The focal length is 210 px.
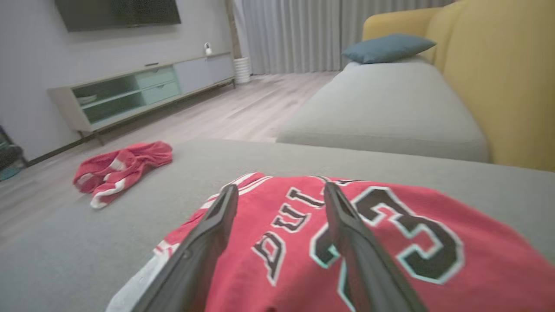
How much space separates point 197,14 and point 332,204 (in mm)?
3566

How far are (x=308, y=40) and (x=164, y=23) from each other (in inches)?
82.76

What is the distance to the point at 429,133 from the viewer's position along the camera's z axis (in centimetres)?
50.7

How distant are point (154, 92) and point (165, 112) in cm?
38.0

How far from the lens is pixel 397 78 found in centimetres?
92.6

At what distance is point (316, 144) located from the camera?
0.613 m

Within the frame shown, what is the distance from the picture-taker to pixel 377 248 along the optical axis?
0.234ft

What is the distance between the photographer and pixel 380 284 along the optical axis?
6.1 cm

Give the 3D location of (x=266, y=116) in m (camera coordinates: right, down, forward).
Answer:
(-0.103, -0.497, 1.869)

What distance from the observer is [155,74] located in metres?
2.072

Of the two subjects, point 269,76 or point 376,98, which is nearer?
point 376,98

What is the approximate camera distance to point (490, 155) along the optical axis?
19.44 inches

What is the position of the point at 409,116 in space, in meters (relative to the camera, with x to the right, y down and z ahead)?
(0.351, -0.150, 0.564)

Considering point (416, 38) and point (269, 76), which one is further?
point (269, 76)

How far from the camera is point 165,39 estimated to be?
2.443 meters

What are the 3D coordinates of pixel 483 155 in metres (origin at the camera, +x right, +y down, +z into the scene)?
(0.473, -0.040, 0.476)

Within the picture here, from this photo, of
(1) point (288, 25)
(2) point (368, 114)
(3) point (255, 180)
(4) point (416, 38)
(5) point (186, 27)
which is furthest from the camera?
(1) point (288, 25)

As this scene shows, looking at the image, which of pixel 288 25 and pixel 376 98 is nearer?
pixel 376 98

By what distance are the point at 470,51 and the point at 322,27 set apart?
3.004 metres

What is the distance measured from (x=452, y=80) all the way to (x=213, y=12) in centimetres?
326.1

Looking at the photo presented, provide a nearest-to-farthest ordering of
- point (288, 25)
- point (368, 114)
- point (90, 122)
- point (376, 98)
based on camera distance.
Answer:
point (368, 114) → point (376, 98) → point (90, 122) → point (288, 25)

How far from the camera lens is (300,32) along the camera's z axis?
11.087ft

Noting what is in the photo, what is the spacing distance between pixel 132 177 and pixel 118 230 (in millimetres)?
137
